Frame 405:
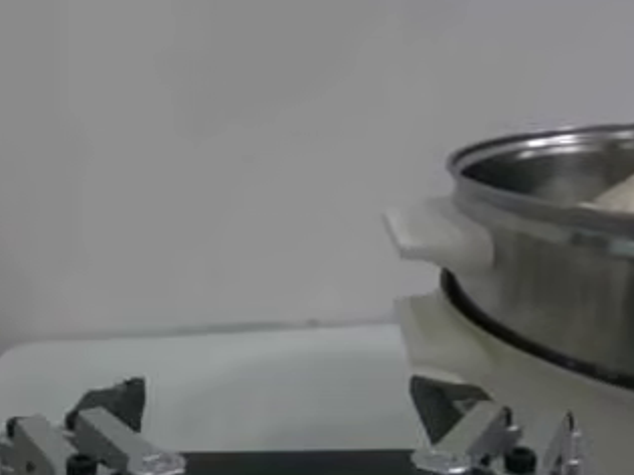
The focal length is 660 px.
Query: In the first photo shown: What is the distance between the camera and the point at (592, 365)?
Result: 11.3 inches
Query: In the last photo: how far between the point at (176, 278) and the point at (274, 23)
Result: 10.8 inches
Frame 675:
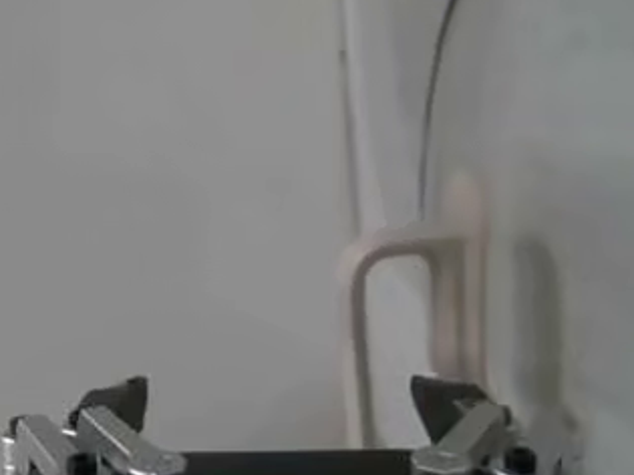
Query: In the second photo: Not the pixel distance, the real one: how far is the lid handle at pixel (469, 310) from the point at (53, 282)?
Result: 16.7 inches
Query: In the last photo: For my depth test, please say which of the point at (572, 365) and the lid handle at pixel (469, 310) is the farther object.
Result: The lid handle at pixel (469, 310)
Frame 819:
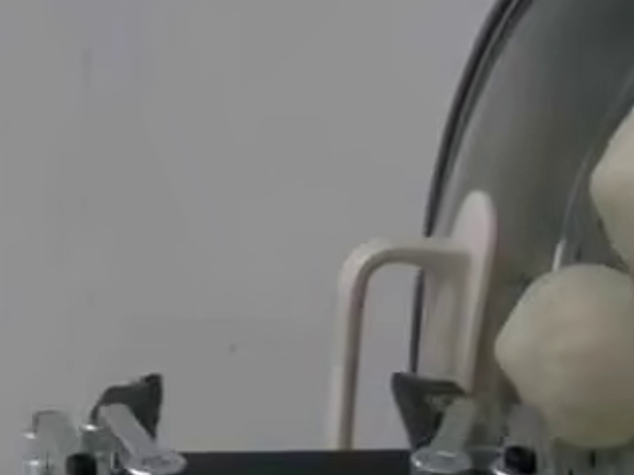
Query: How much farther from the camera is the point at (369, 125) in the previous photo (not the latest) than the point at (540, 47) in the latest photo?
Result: 9.8 inches
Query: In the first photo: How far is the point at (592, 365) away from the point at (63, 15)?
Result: 21.4 inches
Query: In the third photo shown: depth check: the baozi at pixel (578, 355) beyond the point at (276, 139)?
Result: No
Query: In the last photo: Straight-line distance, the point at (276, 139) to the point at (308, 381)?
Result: 7.7 inches
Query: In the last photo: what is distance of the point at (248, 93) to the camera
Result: 20.1 inches
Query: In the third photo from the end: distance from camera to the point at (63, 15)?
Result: 23.7 inches
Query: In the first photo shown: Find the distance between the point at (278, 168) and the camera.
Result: 25.9 inches
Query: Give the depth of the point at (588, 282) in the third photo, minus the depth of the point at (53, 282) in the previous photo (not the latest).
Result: -12.4 inches
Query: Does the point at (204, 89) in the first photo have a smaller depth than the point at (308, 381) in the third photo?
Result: No
